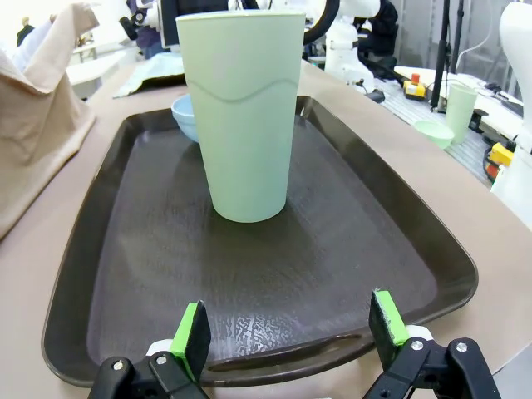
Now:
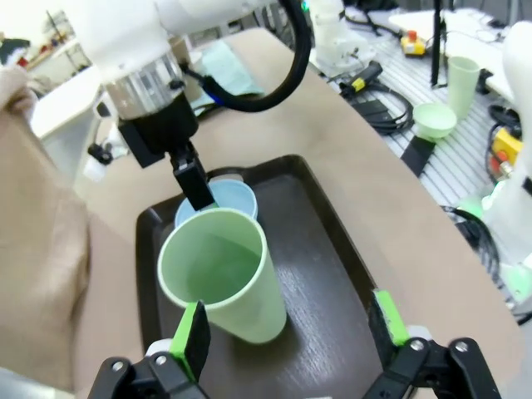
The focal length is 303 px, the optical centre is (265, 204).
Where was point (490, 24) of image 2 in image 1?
[487, 87]
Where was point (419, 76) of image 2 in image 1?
[418, 111]
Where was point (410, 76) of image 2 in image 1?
[409, 110]
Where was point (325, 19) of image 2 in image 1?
[339, 44]
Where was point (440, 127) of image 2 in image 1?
[439, 137]
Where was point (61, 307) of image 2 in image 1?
[7, 172]
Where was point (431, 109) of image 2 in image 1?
[430, 125]
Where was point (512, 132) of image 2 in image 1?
[507, 146]
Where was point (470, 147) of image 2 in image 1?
[467, 164]
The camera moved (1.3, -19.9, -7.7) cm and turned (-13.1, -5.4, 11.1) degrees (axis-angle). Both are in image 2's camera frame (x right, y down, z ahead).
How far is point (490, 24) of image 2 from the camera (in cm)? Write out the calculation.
Match in image 1: (487, 87)
Lens distortion: too large to triangulate
Depth ≈ 93.0 cm
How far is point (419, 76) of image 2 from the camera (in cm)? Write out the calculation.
Match in image 1: (418, 111)
Lens distortion: too large to triangulate
Depth ≈ 84.1 cm
